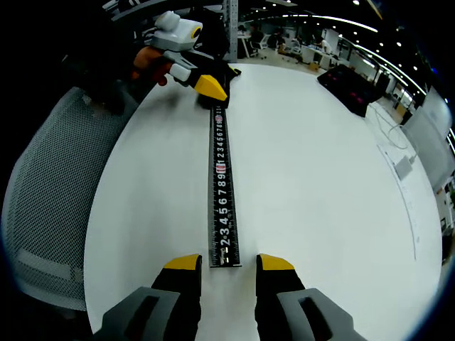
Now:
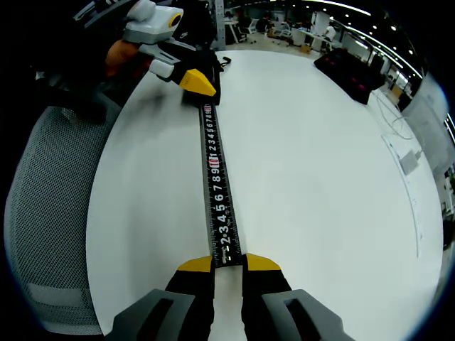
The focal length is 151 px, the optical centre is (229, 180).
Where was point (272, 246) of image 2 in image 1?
[267, 232]
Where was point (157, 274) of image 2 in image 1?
[154, 251]
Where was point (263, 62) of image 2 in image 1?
[271, 76]
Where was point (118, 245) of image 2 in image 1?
[120, 222]
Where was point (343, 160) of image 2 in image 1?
[337, 164]
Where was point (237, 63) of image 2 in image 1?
[247, 75]
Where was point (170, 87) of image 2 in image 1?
[185, 89]
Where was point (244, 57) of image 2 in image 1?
[254, 71]
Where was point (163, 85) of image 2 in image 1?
[179, 88]
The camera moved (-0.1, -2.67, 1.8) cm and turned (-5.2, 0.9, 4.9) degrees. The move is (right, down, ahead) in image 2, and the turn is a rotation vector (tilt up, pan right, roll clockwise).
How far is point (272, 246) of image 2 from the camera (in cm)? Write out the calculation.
Match in image 1: (267, 232)
Lens distortion: too large to triangulate
Depth by eye ≈ 12.8 cm
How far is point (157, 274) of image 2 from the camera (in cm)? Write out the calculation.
Match in image 1: (154, 251)
Lens distortion: too large to triangulate
Depth by eye ≈ 11.7 cm
